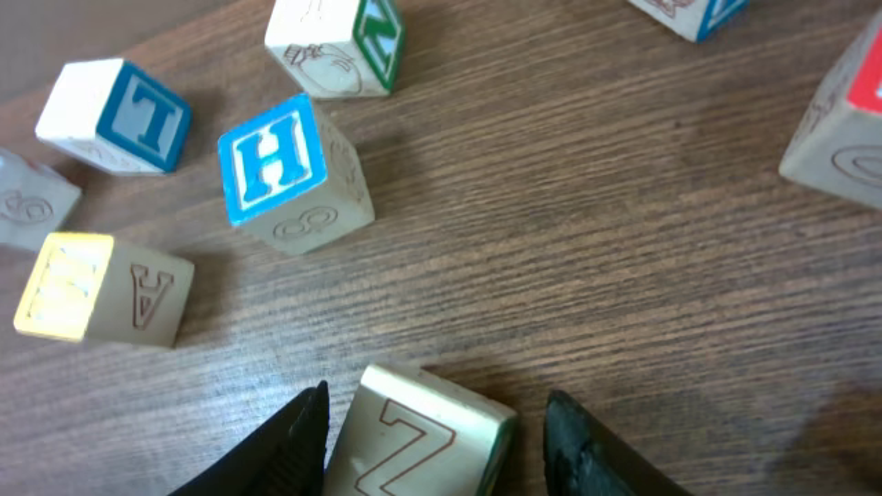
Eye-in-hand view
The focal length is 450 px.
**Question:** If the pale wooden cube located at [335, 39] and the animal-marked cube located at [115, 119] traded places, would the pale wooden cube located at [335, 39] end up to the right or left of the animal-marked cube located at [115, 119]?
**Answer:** Left.

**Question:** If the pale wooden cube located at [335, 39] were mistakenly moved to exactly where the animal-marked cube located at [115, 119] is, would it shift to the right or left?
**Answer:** Left.

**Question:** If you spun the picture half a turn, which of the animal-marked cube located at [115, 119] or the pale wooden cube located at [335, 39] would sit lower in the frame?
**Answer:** The pale wooden cube.

